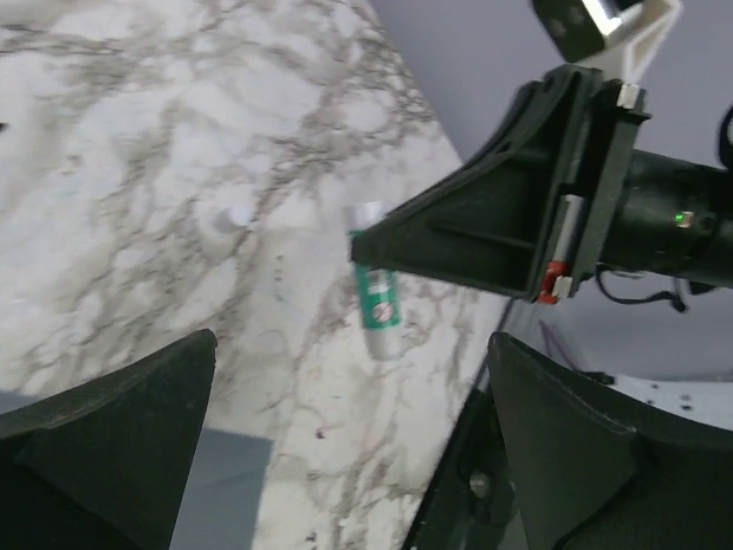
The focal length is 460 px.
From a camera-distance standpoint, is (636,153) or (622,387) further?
(622,387)

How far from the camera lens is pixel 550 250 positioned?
0.654 feet

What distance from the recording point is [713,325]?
2.243 ft

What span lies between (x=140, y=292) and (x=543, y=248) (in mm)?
265

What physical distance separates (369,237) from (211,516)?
23.8cm

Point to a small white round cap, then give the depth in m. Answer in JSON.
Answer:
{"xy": [232, 215], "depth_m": 0.366}

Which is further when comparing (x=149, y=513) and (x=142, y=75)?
(x=142, y=75)

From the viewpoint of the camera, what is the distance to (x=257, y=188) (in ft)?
1.359

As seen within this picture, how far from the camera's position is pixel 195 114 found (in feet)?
1.277

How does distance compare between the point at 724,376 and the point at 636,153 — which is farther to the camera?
the point at 724,376

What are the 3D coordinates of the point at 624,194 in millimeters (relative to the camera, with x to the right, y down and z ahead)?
(113, -35, 201)

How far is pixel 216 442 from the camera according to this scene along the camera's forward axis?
33.2 cm

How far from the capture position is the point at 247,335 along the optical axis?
37.2 centimetres

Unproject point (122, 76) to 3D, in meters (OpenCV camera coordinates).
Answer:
(-0.185, -0.151, 0.353)

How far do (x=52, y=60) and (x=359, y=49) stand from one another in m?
0.358

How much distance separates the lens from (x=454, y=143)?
700 mm

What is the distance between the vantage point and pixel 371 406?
446 mm

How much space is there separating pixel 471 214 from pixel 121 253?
0.243 metres
